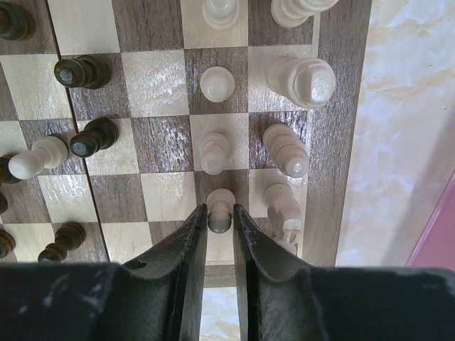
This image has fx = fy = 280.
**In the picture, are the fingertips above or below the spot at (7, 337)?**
The fingertips appear above the spot at (7, 337) in the picture.

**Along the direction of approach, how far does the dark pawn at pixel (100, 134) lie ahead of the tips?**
Still 0.016 metres.

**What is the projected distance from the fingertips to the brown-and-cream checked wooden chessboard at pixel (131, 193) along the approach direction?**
About 0.012 metres.

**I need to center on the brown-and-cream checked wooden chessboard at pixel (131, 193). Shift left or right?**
I'd say left.

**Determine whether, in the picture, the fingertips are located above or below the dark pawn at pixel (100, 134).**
The fingertips appear below the dark pawn at pixel (100, 134) in the picture.

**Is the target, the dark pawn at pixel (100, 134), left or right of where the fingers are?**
Left, that's it.

